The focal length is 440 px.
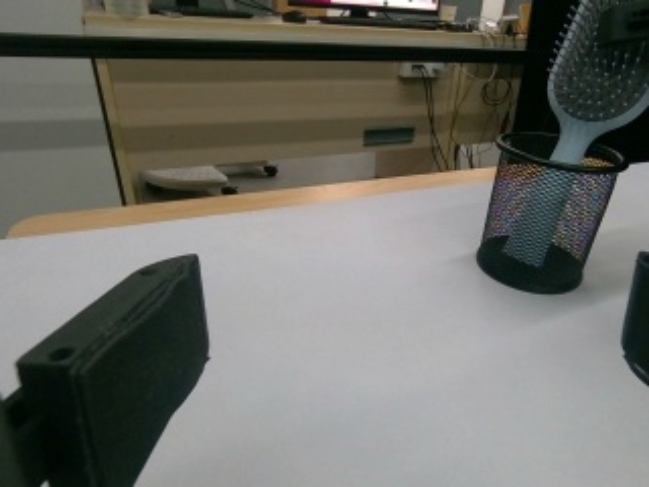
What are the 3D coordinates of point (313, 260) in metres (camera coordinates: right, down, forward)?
(-0.008, 0.013, 0.346)

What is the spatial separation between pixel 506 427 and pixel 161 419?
18.3 centimetres

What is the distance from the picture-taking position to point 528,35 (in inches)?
54.03

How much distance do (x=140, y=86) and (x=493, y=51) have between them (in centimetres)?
101.6

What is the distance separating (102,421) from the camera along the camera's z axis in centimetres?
6.4

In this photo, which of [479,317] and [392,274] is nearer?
[479,317]

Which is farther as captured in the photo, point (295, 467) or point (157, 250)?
point (157, 250)

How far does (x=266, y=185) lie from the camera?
2120 mm

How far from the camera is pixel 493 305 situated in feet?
0.966

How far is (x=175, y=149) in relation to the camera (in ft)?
4.594

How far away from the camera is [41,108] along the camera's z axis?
3.926 feet

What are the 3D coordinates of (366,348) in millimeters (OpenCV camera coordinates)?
(25, 61, 258)

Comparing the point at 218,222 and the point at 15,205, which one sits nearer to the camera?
the point at 218,222

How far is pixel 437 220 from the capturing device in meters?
0.418

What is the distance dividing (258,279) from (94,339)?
0.852 feet

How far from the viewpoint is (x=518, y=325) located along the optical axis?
0.275 m

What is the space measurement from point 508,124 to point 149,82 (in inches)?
52.23
